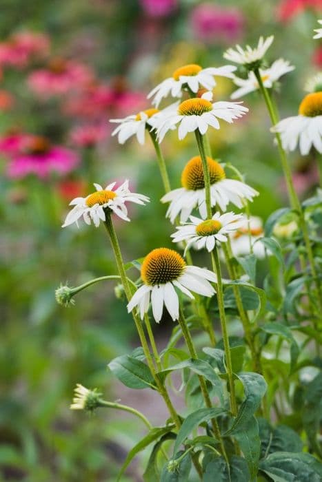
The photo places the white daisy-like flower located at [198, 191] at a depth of 88.2 cm.
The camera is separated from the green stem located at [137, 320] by 82.0 cm.
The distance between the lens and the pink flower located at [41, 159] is 151.9 cm.
